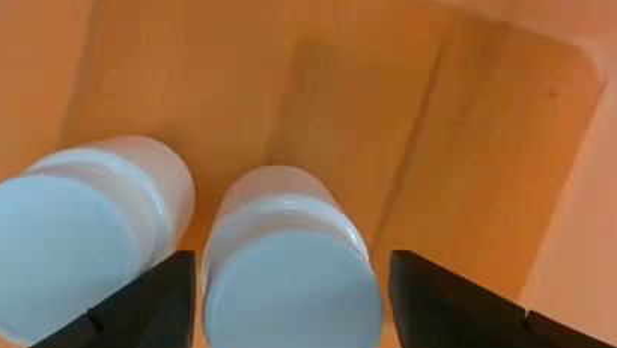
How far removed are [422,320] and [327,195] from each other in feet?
0.156

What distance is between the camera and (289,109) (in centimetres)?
16.1

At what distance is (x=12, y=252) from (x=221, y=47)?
3.66 inches

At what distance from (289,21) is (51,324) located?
11.2 cm

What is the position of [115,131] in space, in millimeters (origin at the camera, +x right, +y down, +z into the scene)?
(-63, -14, 156)

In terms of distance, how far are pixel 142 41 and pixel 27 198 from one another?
8.2cm

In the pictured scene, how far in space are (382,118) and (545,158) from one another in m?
0.057

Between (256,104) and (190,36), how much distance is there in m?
0.030

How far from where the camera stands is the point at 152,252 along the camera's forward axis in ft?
0.319

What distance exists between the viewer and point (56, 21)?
0.149m

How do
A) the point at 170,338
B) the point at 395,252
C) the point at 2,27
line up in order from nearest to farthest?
the point at 170,338
the point at 395,252
the point at 2,27

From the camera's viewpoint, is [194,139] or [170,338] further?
[194,139]

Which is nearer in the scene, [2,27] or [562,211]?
[2,27]

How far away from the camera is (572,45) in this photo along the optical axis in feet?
0.555

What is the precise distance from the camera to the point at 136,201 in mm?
98

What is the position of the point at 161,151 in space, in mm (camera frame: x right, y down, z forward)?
(-44, -7, 143)

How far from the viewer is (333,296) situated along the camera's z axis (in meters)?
0.094

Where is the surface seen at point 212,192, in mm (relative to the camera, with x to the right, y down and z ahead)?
(-32, 6, 162)

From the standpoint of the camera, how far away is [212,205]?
6.39 inches

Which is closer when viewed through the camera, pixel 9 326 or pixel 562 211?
pixel 9 326

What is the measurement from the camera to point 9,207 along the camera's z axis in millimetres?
85

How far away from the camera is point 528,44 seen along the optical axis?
167 mm

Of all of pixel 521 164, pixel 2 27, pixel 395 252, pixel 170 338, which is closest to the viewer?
pixel 170 338
